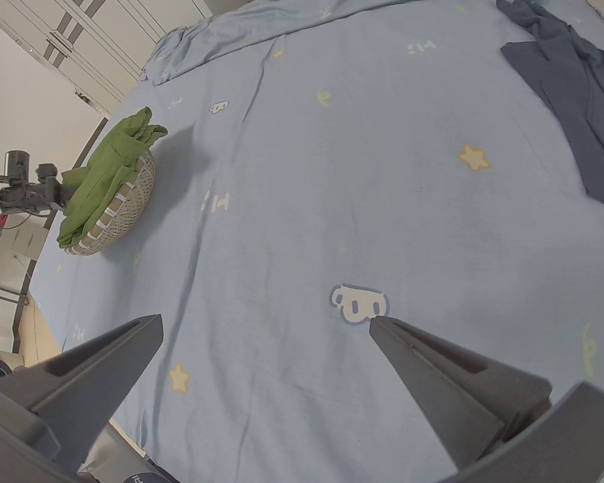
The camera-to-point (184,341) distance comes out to 252 millimeters.
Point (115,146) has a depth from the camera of 275 millimeters.
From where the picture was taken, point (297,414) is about 193 millimeters away.
